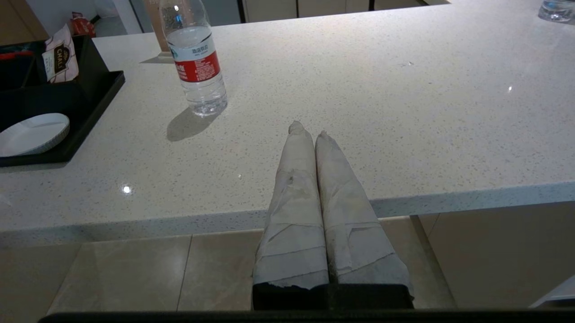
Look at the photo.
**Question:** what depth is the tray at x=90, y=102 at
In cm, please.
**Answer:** around 47.4 centimeters

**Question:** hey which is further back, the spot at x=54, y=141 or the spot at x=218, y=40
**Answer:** the spot at x=218, y=40

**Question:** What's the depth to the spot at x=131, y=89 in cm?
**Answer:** around 54.8 centimeters

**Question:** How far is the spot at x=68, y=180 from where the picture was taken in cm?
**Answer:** around 38.4 centimeters

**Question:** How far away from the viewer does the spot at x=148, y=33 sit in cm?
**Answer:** around 73.9 centimeters

